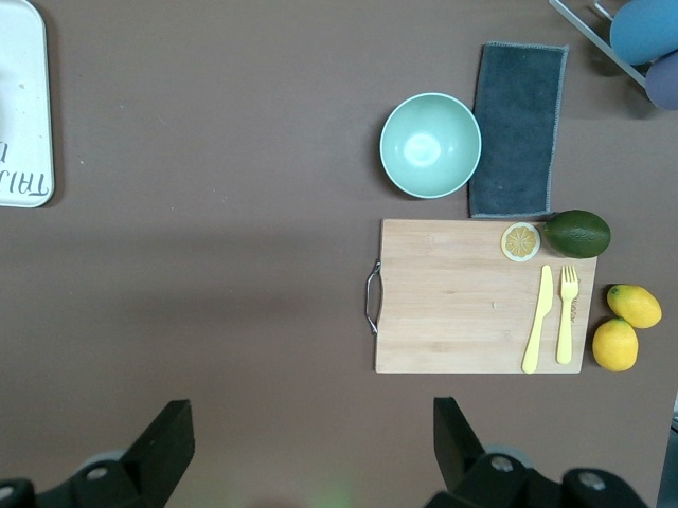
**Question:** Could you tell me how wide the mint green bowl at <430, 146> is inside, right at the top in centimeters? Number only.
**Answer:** 12

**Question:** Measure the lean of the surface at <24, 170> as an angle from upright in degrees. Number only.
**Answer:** 90

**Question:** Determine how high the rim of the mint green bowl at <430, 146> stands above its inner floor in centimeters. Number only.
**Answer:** 4

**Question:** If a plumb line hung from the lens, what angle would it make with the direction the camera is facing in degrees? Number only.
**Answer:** 10

